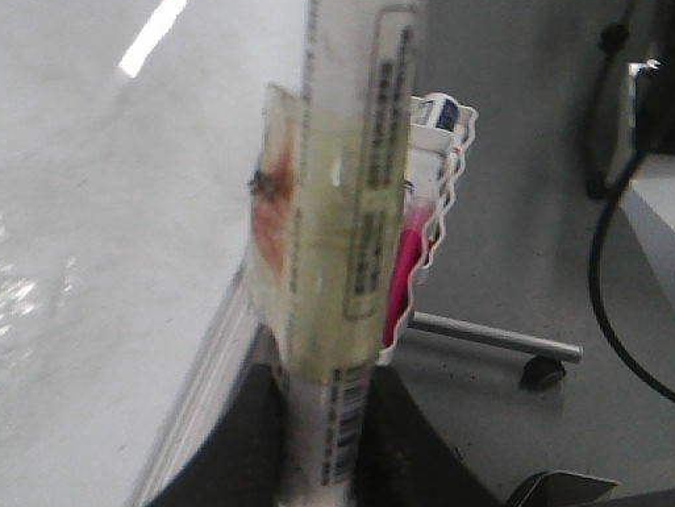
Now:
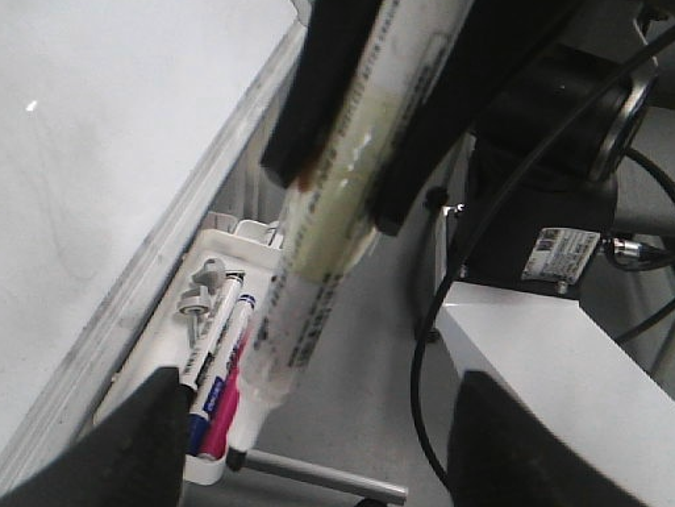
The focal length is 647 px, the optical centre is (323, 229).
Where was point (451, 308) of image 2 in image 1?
[642, 188]
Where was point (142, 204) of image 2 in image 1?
hidden
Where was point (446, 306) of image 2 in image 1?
[636, 184]
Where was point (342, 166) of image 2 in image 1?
moved
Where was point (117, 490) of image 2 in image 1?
on the gripper
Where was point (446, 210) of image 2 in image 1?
[634, 67]
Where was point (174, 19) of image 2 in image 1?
out of view
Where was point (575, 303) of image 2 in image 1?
out of view
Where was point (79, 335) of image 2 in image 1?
[246, 255]
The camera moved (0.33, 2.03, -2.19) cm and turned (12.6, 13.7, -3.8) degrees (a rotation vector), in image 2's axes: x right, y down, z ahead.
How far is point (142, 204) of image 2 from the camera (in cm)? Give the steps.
Match in image 1: hidden, so can't triangulate
Depth ≈ 32.1 cm
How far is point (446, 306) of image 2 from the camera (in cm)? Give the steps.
Match in image 1: (636, 184)
Lens distortion: small
With the camera's turn undone = (636, 184) rotated by (-12.6, -13.7, 3.8) degrees = (461, 340)
Shift in y = 340 − 306 = 34 px
Pixels from centre = 340 − 229 = 111 px
Depth = (focal length × move down − pixels from centre × move ahead) / shift = (647 × 2.03 − 111 × (-2.19)) / 34 = (1313.41 − (-243.09)) / 34 = 1556.5 / 34 = 45.8 cm
